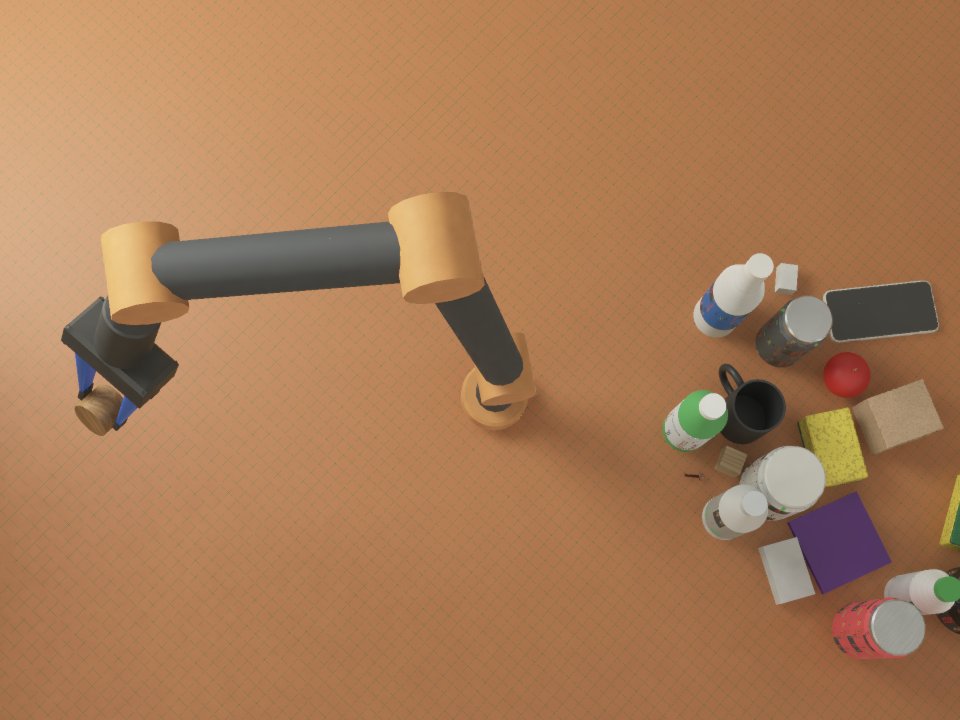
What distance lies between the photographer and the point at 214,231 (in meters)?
1.789

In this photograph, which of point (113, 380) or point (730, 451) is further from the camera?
point (730, 451)

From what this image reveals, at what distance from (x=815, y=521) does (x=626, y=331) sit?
347mm

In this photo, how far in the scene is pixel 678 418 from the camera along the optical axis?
166.6cm

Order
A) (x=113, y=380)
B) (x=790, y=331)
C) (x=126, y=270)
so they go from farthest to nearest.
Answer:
1. (x=790, y=331)
2. (x=113, y=380)
3. (x=126, y=270)

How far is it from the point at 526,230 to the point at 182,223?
1.505ft

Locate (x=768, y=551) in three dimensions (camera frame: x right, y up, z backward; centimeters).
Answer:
(36.7, -24.4, -171.4)

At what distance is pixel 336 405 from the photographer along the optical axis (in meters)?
1.746

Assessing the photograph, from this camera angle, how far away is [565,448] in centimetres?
175.2

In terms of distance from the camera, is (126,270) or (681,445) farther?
(681,445)

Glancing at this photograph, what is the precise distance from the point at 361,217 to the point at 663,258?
1.346 ft

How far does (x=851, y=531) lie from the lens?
174.0 cm

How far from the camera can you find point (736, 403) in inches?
69.86

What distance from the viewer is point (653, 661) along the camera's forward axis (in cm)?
169.7

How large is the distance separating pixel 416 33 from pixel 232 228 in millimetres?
377

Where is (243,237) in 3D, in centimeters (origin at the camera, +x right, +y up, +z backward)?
(-19.6, 10.2, -111.6)

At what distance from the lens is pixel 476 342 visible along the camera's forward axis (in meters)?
1.314
